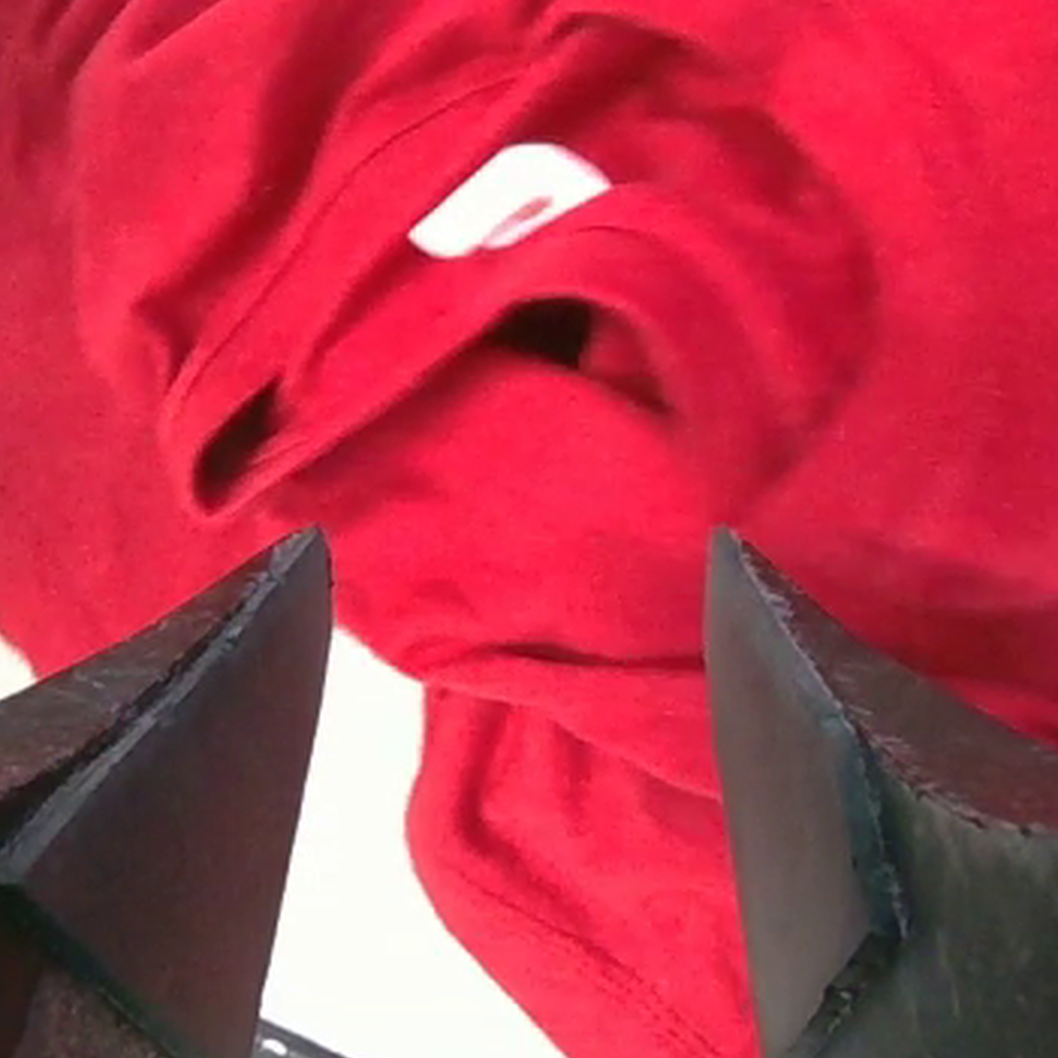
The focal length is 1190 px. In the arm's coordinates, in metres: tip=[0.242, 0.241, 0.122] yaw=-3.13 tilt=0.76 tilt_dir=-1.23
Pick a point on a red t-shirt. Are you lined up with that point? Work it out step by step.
Red t-shirt: at (1029, 94)
Going straight down, the gripper lands at: (630, 469)
Gap right in the image ≈ 0.063 m
Gap up in the image ≈ 0.064 m
Image right, in the arm's axes = (cos(yaw), sin(yaw)) = (cos(-3.13), sin(-3.13)) = (-1.000, -0.012)
Image up, in the arm's axes = (-sin(yaw), cos(yaw)) = (0.012, -1.000)
Move = gap right × image right + gap up × image up = 0.063 × (-1.000, -0.012) + 0.064 × (0.012, -1.000) = (-0.062, -0.065) m
Target = tip + move = (0.242, 0.241) + (-0.062, -0.065) = (0.180, 0.176) m
Distance to move = √((-0.062)² + (-0.065)²) = 0.090 m
Lined up (within 0.02 m)? 0.090 ≥ 0.02, so no
